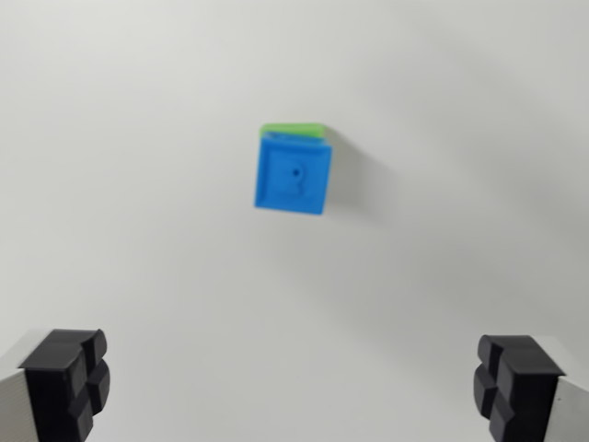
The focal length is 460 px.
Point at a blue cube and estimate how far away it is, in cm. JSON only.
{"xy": [293, 169], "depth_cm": 34.9}
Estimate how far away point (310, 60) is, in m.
0.424
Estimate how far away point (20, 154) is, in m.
0.445
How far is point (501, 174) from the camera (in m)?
0.452
